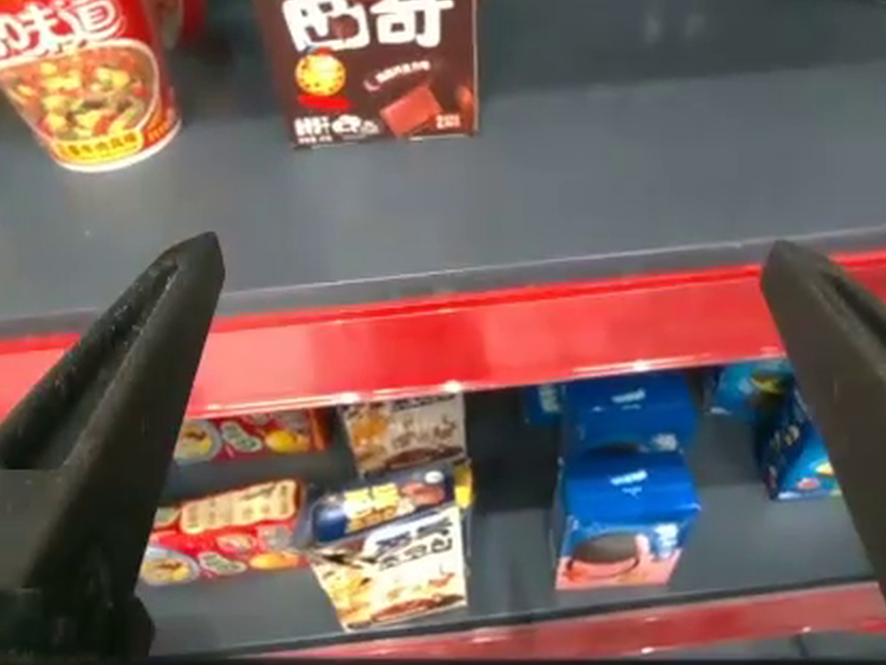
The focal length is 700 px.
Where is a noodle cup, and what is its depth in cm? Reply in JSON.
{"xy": [37, 15], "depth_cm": 27.4}
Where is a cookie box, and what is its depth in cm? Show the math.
Location: (364, 15)
Endpoints: (262, 28), (476, 28)
Size in pixels = 476 - 262 = 214 px
Actual size ~ 8.9 cm
Distance from the camera = focal length * actual size / size in pixels = 700 * 8.9 / 214 = 29.1 cm
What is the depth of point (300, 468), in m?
0.66
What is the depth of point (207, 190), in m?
0.32
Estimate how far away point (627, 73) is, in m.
0.37
